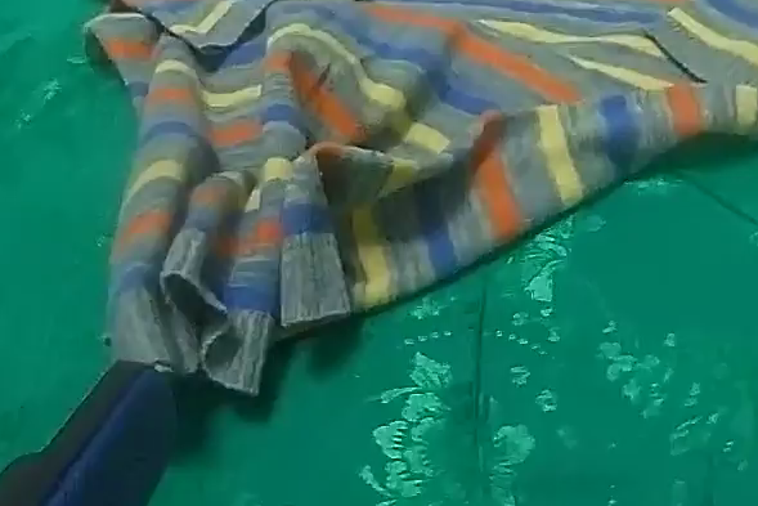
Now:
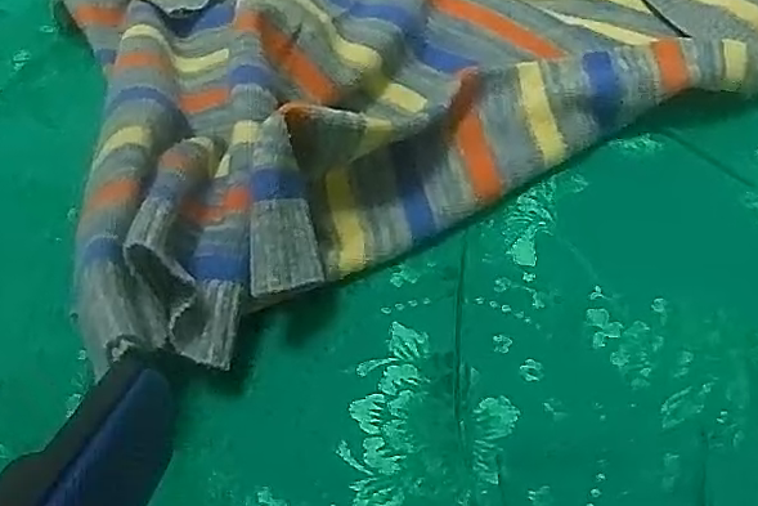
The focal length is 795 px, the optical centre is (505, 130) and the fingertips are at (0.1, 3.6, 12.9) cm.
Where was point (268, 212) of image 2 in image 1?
[298, 246]
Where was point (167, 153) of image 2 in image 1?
[200, 187]
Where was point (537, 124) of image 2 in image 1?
[555, 165]
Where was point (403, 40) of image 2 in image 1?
[427, 81]
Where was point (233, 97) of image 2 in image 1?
[264, 134]
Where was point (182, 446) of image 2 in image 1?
[207, 465]
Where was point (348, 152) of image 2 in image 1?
[374, 190]
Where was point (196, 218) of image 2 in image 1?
[228, 250]
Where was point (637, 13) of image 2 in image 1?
[653, 58]
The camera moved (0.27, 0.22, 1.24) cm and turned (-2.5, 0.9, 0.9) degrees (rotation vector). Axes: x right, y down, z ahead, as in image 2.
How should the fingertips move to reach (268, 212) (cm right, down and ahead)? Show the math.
In image 1: (298, 246)
Lens distortion: too large to triangulate
Depth ≈ 26.7 cm
Right of the camera ≈ -8.3 cm
Down from the camera ≈ 2.9 cm
From the fingertips = (right, down, depth) - fingertips = (-8.3, 2.9, 26.7) - (0.1, 3.6, 12.9) = (-8.4, -0.7, 13.8) cm
Between the fingers? no
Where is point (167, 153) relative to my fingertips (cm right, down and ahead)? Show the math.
In image 1: (200, 187)
Lens distortion: too large to triangulate
Depth ≈ 27.9 cm
Right of the camera ≈ -12.7 cm
Down from the camera ≈ 0.9 cm
From the fingertips = (right, down, depth) - fingertips = (-12.7, 0.9, 27.9) - (0.1, 3.6, 12.9) = (-12.8, -2.7, 15.0) cm
Between the fingers? no
